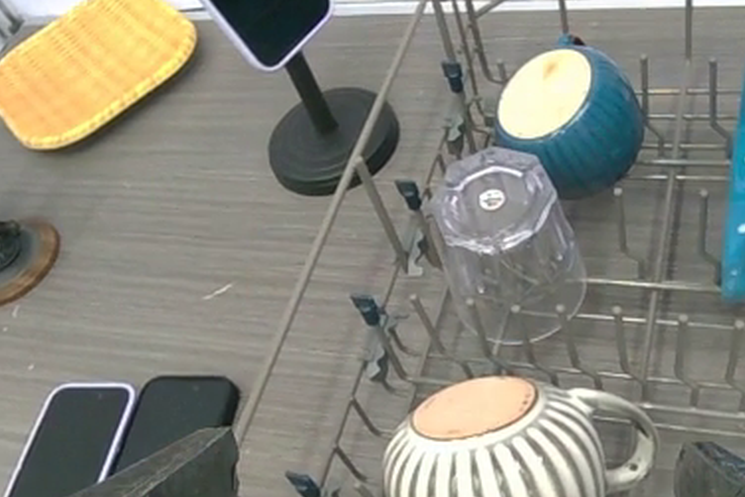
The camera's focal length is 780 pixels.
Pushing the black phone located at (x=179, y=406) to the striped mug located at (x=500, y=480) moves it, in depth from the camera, closer
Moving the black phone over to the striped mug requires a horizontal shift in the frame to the right.
